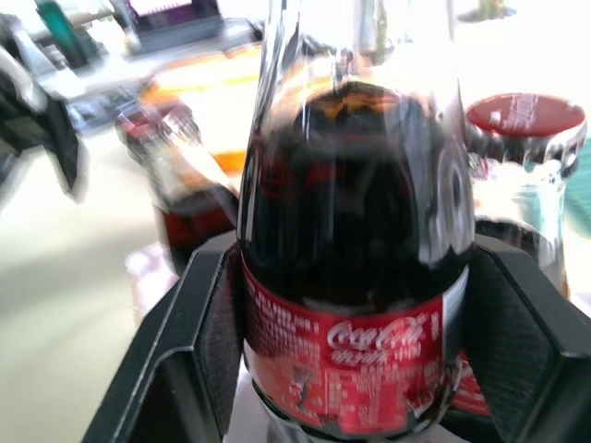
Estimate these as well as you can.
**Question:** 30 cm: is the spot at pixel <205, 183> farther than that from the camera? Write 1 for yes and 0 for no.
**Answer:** 0

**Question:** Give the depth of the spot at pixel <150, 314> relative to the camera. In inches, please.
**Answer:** about 2.4 in

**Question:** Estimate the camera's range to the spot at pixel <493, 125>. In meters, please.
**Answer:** about 0.094 m

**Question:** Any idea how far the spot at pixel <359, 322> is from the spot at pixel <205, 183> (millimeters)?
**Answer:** about 107 mm

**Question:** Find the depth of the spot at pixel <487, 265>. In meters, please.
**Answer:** about 0.072 m

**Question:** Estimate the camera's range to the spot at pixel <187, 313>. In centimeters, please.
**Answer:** about 6.1 cm

